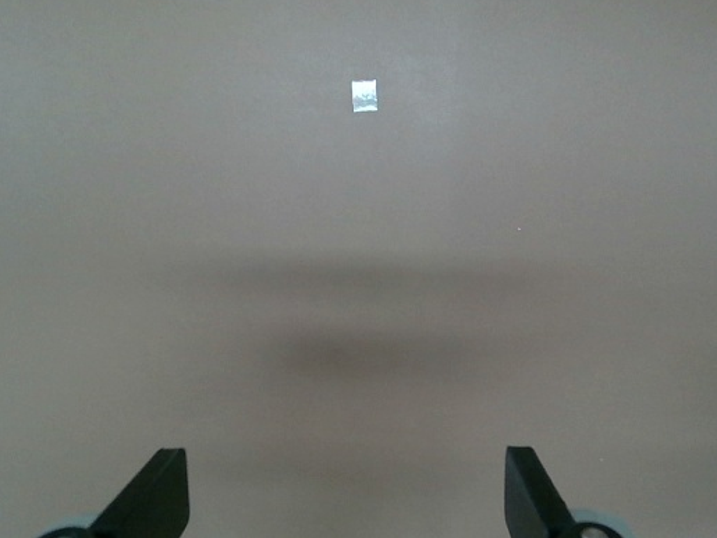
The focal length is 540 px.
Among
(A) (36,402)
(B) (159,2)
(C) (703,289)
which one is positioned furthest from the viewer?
(A) (36,402)

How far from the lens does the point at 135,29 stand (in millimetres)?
526

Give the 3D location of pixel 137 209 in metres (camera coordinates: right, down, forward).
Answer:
(-0.227, -0.061, 0.560)

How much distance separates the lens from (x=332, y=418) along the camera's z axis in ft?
1.96

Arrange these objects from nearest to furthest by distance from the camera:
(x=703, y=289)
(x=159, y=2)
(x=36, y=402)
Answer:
1. (x=159, y=2)
2. (x=703, y=289)
3. (x=36, y=402)

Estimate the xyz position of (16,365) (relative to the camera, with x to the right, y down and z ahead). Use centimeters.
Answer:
(-37.1, 10.4, 59.8)

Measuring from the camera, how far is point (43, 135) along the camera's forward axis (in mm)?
549

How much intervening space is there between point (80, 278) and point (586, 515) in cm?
61.7

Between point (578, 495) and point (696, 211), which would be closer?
point (696, 211)

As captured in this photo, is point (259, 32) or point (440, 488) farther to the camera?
point (440, 488)

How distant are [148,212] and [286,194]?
0.472 feet

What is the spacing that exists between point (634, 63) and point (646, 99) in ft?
0.12

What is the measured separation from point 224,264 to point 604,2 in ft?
1.51

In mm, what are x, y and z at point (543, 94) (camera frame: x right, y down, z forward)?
(184, -174, 523)

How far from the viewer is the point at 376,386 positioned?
58.8 cm

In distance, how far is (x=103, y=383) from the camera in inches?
23.59

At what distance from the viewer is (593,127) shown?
527mm

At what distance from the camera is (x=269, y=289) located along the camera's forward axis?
0.57 metres

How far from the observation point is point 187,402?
60.0 cm

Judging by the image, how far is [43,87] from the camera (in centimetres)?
54.0

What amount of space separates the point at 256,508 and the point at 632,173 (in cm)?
54.7

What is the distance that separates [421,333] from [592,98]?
0.29 meters

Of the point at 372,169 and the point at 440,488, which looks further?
the point at 440,488
